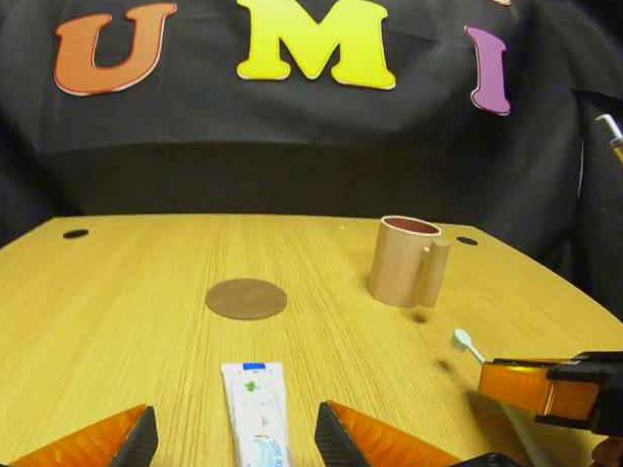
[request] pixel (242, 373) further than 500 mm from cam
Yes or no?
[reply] no
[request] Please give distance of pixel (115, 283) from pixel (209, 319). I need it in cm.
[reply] about 15 cm
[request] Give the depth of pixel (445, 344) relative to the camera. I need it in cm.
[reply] about 30 cm
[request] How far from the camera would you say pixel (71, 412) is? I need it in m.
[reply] about 0.14 m
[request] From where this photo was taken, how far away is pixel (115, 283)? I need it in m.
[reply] about 0.33 m
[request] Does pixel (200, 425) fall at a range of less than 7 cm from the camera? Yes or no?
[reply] no
